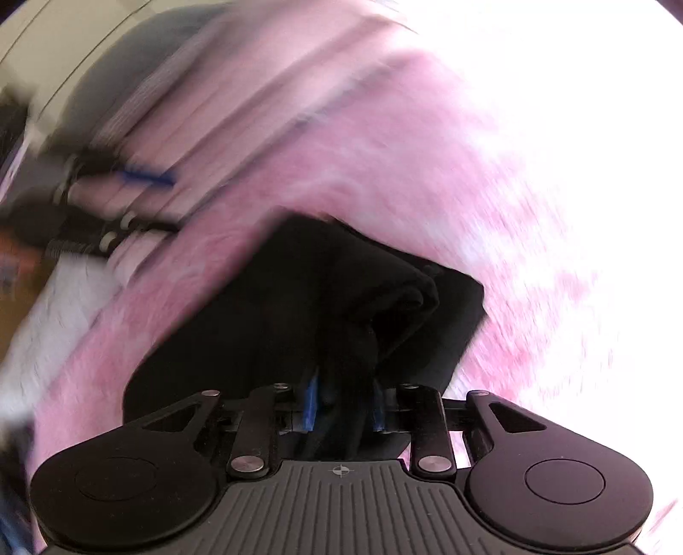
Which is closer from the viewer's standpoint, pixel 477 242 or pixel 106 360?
pixel 477 242

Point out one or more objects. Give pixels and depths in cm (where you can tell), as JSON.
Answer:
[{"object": "black trousers", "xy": [342, 308]}, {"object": "pink bedspread", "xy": [427, 171], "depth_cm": 31.4}]

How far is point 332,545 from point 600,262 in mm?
253

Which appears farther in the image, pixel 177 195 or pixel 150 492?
pixel 177 195

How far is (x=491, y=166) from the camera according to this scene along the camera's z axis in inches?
10.67

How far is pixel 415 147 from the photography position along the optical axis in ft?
1.13

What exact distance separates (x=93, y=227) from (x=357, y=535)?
217mm

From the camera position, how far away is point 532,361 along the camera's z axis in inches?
7.02

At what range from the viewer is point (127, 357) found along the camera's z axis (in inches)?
18.06

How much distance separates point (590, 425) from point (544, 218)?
0.545 feet

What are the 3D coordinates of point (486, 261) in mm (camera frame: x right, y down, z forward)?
(119, -27, 228)

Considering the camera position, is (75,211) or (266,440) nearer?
(266,440)

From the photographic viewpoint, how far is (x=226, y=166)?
1.579 ft

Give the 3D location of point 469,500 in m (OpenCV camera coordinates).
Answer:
(0.024, 0.037, 0.045)

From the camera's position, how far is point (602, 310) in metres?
0.17

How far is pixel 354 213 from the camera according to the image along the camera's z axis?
1.122ft

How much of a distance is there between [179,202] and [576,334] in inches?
22.37

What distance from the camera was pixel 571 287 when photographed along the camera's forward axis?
183 mm
